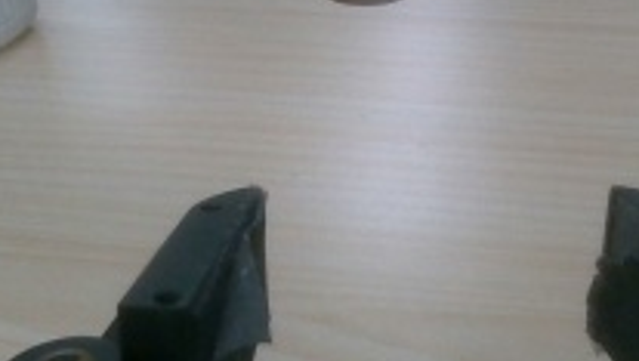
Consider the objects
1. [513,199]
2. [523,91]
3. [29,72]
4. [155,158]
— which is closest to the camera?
[513,199]

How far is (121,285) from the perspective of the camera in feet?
0.670

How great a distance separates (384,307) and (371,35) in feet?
0.629

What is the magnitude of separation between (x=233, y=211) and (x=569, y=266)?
0.138 meters

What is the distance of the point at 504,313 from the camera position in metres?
0.185

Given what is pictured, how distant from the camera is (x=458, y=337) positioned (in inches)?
7.04

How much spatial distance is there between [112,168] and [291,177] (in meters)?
0.068

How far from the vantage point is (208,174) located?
25.0 cm

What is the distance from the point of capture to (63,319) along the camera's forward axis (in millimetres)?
195

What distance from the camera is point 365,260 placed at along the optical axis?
0.678 feet

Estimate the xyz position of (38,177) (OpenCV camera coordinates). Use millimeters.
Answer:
(-102, -1, 254)

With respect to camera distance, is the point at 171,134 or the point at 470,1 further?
the point at 470,1

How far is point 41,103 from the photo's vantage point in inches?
11.89

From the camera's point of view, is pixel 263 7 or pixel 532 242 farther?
pixel 263 7

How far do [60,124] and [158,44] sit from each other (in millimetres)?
81

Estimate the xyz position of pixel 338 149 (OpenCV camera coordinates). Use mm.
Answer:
(8, -12, 259)

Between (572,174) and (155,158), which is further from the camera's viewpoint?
(155,158)

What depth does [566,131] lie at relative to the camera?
26.1 cm

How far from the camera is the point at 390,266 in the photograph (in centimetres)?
20.3

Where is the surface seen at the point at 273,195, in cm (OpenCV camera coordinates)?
(-1.6, 0.5, 23.6)

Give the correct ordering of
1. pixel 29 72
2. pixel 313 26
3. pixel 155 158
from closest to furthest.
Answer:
pixel 155 158 → pixel 29 72 → pixel 313 26

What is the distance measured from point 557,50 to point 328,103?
0.120 metres
